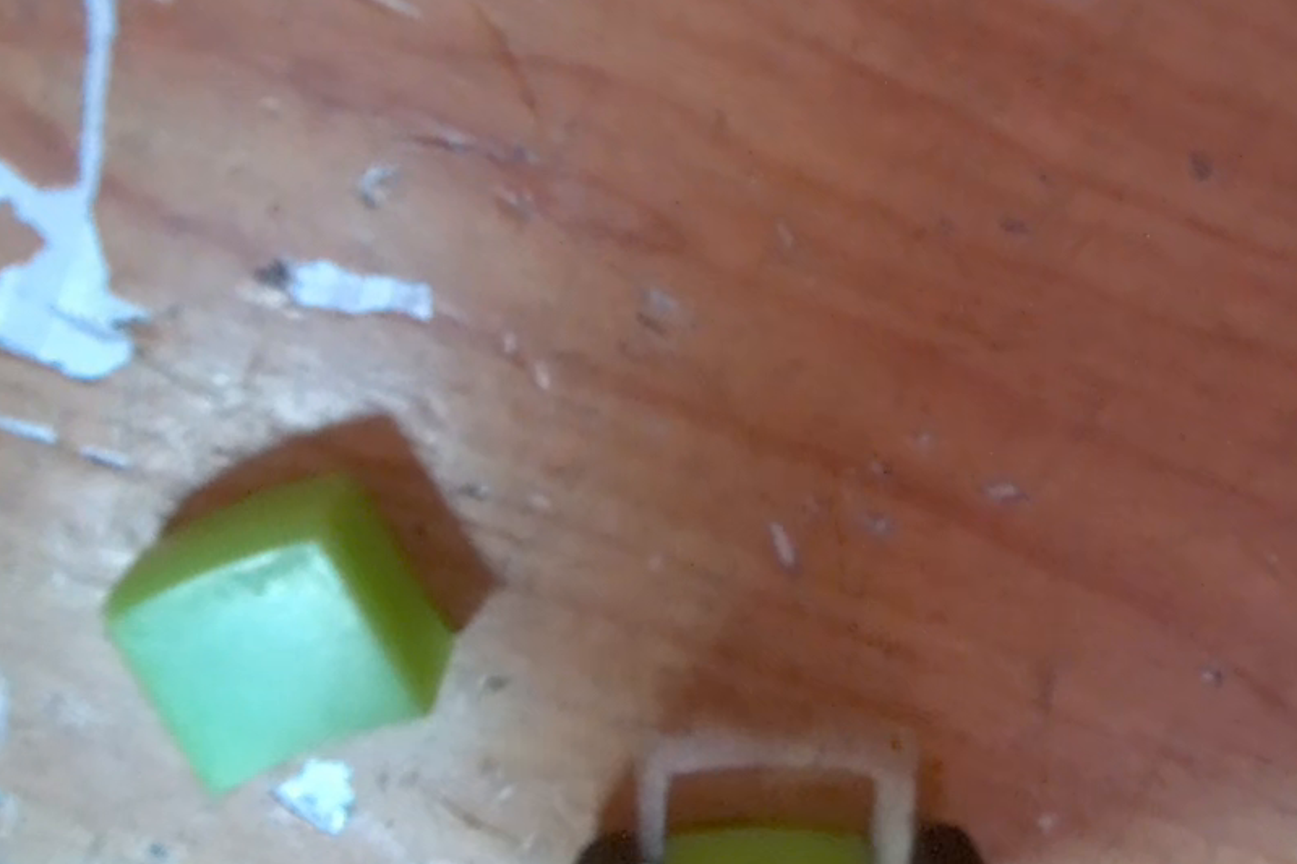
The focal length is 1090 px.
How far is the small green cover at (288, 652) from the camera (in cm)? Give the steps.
Actual size ~ 1.8 cm
Opposite edges: (227, 507), (327, 743)
Size in pixels = sqrt((327 - 227)**2 + (743 - 507)**2) = 256 px
Depth = focal length * actual size / size in pixels = 1090 * 1.8 / 256 = 7.7 cm
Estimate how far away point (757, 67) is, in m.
0.076
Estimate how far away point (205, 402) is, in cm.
8.2
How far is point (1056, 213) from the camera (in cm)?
8.0
